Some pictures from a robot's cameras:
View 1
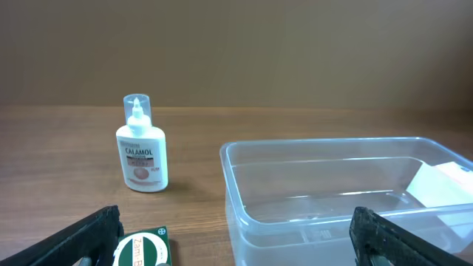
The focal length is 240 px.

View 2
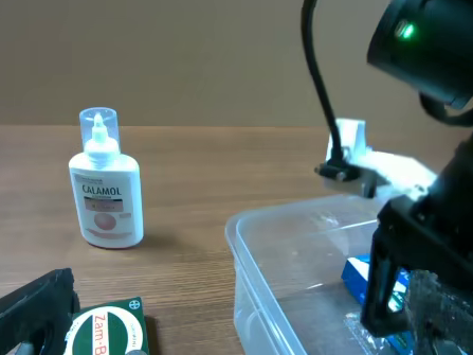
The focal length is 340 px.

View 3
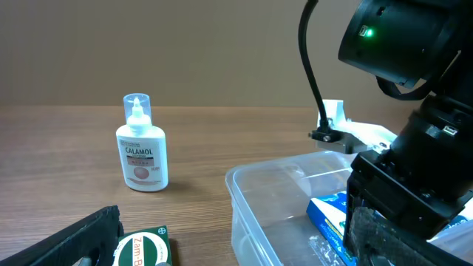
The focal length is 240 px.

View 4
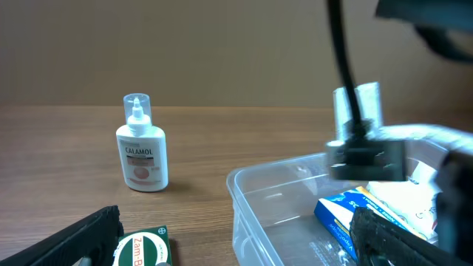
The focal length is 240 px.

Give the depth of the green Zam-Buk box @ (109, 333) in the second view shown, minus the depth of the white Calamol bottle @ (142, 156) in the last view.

-2.8 inches

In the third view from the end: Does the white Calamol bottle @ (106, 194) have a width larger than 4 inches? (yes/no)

no

